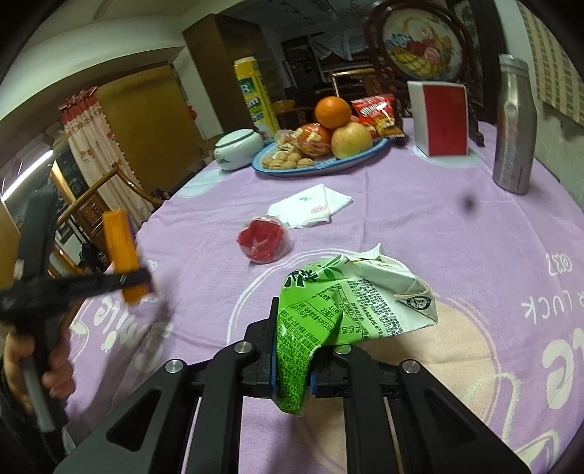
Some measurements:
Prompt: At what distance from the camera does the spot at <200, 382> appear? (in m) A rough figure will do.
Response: About 0.06 metres from the camera.

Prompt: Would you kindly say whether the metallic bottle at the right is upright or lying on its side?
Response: Upright

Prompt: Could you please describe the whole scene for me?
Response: A table with a light purple covering fills most of the view, with a blue plate of fruit and snacks, a tall yellow container, a red and white box and a metallic bottle towards the back. A crumpled green packet is by the black gripper in the foreground, and a small red item and a white and green packet lie further back. At the left, a hand holds another black device near an orange object, with wooden chairs and a curtain behind.

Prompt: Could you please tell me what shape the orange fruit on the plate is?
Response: Round

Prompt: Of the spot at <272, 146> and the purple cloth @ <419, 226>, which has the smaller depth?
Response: The purple cloth @ <419, 226> is in front.

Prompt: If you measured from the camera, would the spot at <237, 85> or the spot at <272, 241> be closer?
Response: The spot at <272, 241> is the nearer one.

